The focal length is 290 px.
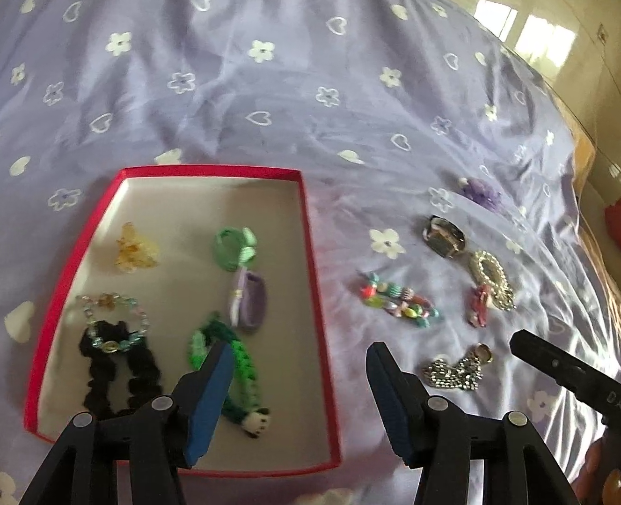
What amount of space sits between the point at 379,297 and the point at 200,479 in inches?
8.17

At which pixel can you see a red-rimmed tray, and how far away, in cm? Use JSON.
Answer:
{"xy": [313, 265], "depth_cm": 22.8}

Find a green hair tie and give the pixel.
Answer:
(233, 246)

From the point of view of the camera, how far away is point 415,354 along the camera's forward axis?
0.223m

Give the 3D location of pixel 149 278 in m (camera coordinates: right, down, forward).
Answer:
(-0.136, 0.020, 0.215)

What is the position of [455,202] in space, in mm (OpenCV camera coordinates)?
(216, -78, 390)

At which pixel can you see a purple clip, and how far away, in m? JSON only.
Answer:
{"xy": [251, 303], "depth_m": 0.209}

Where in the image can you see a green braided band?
(244, 361)

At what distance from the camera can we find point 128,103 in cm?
33.0

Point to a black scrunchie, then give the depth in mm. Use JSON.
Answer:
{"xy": [119, 378], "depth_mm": 149}

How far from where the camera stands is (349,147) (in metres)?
0.404

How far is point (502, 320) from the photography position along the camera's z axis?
0.276m

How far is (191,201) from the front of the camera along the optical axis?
0.930ft

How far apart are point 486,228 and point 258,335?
1.204 ft

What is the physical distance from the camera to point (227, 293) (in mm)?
224

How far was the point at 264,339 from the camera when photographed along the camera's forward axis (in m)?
0.202

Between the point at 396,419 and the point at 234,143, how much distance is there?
363 millimetres

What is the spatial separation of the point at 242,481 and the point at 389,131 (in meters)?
0.523

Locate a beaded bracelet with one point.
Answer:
(113, 321)

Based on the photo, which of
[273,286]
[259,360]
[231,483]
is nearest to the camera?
[231,483]

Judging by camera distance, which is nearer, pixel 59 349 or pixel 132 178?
pixel 59 349

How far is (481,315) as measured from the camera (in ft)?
0.887

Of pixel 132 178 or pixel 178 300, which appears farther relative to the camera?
pixel 132 178
